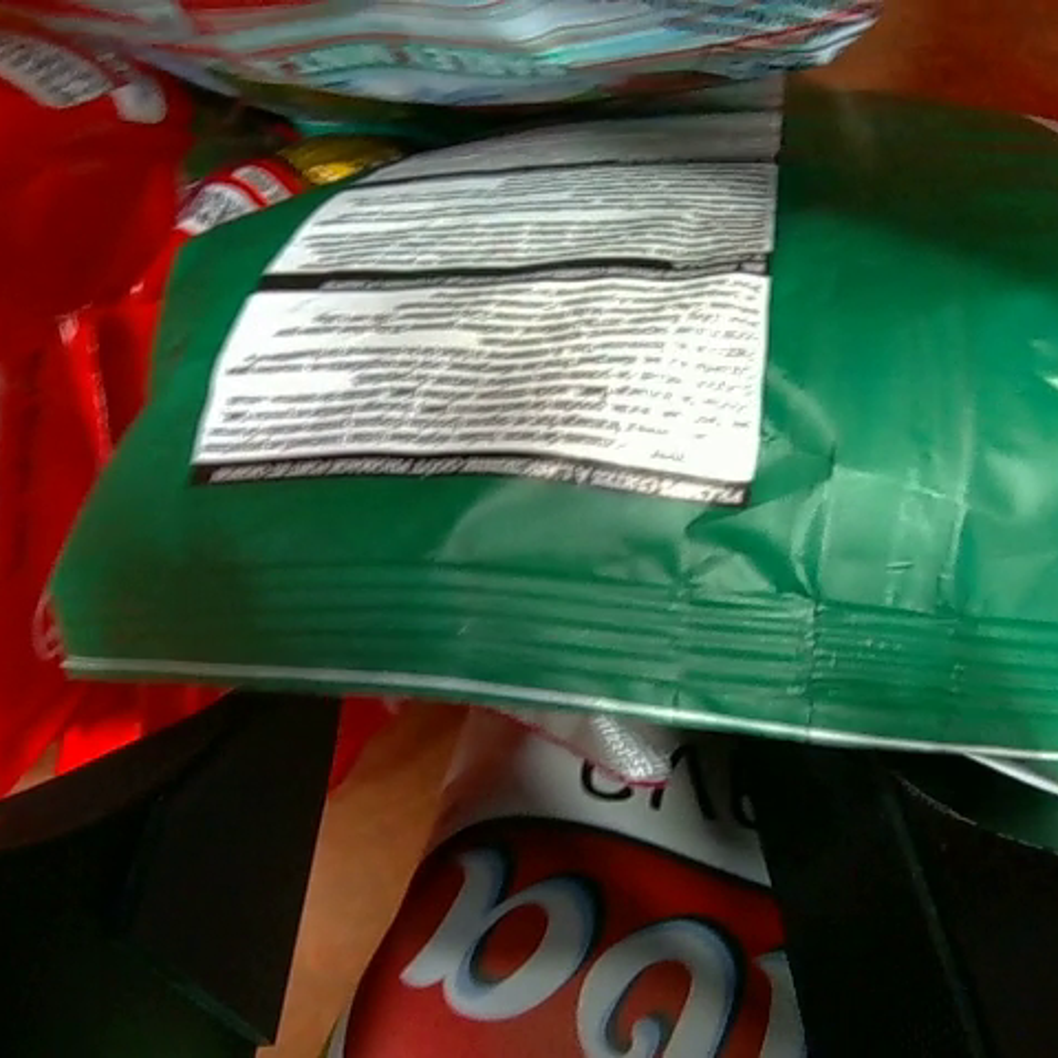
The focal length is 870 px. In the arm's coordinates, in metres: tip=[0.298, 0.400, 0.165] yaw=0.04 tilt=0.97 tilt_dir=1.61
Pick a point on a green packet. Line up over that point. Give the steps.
Green packet: at (699, 508)
Going straight down, the gripper lands at: (532, 647)
Gap right in the picture ≈ 0.016 m
Gap up in the picture ≈ 0.014 m
Picture right, in the arm's axes = (cos(yaw), sin(yaw)) = (cos(0.04), sin(0.04)) = (0.999, 0.040)
Picture up, in the arm's axes = (-sin(yaw), cos(yaw)) = (-0.040, 0.999)
Move = gap right · picture right + gap up · picture up = 0.016 · (0.999, 0.040) + 0.014 · (-0.040, 0.999) = (0.015, 0.015) m
Target = tip + move = (0.298, 0.400) + (0.015, 0.015) = (0.313, 0.415) m
Distance to move = √(0.015² + 0.015²) = 0.021 m
Lined up before the move (within 0.02 m)? 0.021 ≥ 0.02, so no
